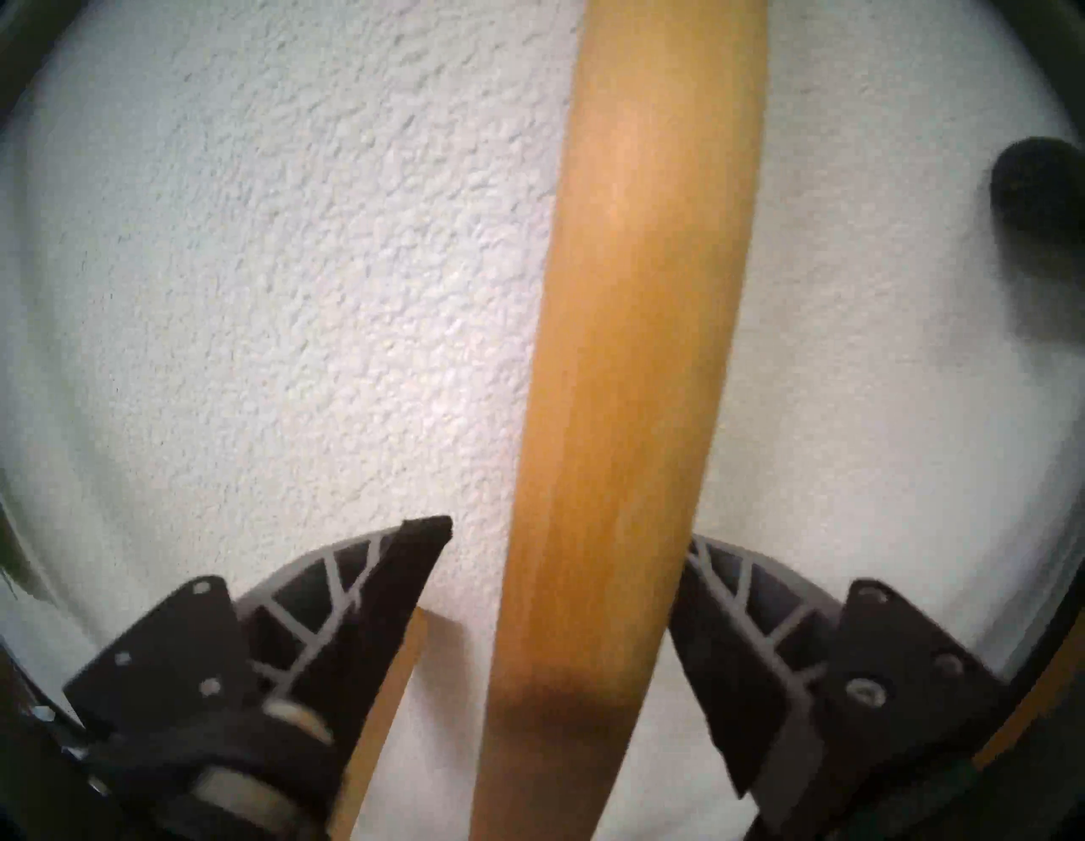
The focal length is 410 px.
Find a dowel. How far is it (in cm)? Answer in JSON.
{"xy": [634, 292], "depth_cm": 5.3}
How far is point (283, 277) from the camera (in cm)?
11.8
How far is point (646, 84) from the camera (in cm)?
4.9
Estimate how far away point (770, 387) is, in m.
0.12
